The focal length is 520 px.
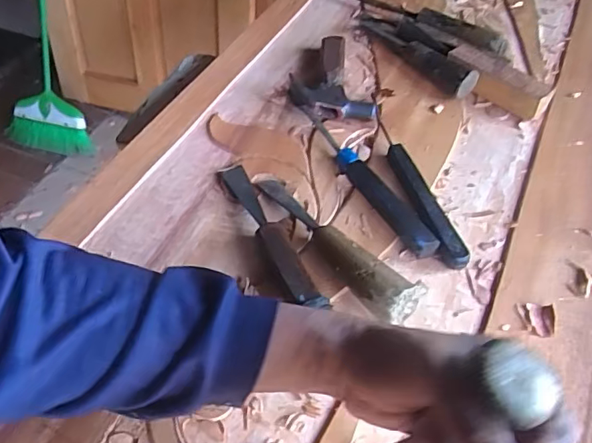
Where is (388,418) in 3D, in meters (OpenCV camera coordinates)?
(0.055, 0.117, 0.311)

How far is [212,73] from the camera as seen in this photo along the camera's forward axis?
0.667 metres

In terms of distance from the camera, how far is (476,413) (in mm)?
241

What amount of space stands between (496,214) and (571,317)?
12.2 cm

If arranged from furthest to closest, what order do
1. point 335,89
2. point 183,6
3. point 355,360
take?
point 183,6, point 335,89, point 355,360

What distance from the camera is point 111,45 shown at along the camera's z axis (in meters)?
1.846

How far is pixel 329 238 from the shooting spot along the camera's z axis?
468 mm

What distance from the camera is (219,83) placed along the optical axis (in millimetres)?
654

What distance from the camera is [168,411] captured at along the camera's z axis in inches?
13.09

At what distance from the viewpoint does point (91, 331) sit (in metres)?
0.304

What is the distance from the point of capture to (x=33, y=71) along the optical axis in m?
2.093

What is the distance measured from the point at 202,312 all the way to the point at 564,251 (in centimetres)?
35.6

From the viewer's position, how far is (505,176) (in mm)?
557

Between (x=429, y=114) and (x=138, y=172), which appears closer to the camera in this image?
(x=138, y=172)

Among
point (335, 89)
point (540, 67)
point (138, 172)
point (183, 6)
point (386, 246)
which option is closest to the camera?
point (386, 246)

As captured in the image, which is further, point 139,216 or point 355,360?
point 139,216

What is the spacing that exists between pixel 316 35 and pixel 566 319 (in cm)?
47.3

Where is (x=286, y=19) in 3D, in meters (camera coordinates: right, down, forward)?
(-0.013, -0.284, 0.731)

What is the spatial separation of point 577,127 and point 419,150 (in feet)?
0.635

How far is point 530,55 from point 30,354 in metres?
0.683

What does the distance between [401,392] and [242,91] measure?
46.1 cm

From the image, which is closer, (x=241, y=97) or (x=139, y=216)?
(x=139, y=216)

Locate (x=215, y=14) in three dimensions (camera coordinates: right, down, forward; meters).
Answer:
(-0.262, -0.671, 1.690)
